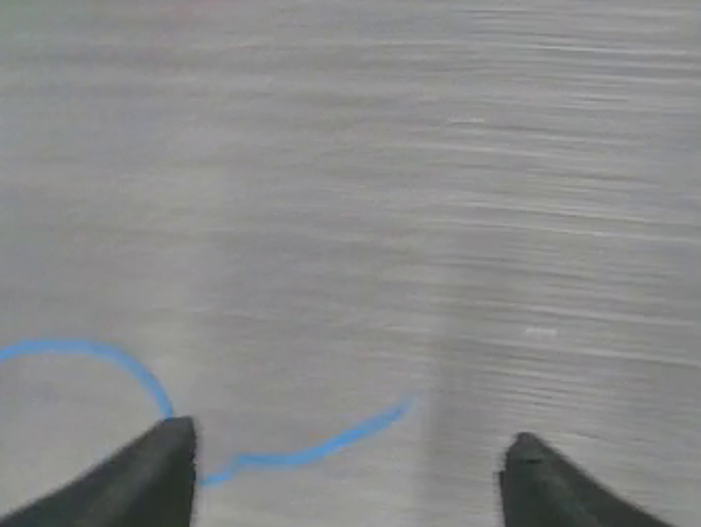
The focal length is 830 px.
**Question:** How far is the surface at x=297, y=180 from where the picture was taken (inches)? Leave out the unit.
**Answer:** 14.0

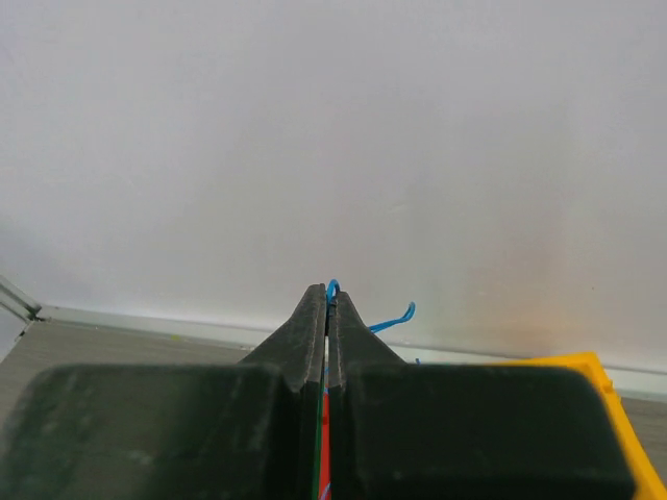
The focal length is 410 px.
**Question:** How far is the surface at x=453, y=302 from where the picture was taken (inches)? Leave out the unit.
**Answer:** 16.1

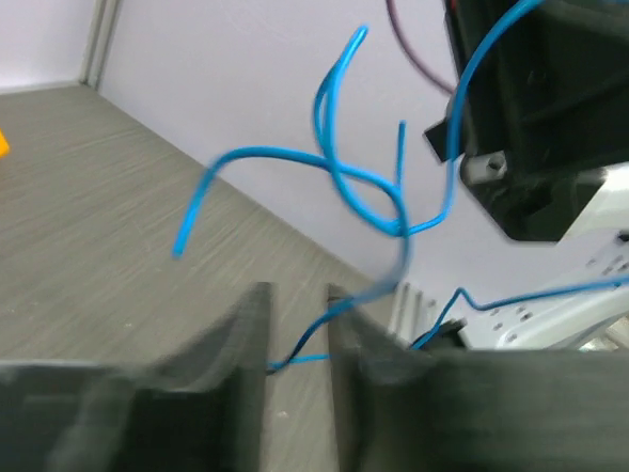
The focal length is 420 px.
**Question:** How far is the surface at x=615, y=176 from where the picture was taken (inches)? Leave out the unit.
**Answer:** 11.5

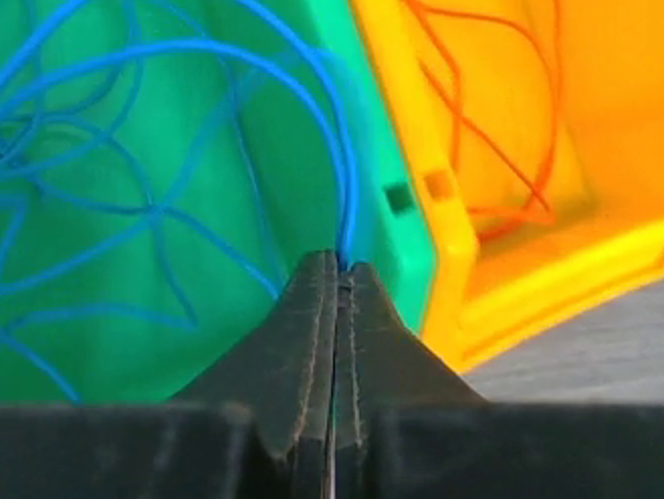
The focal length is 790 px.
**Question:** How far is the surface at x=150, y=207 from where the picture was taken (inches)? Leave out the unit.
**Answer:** 9.3

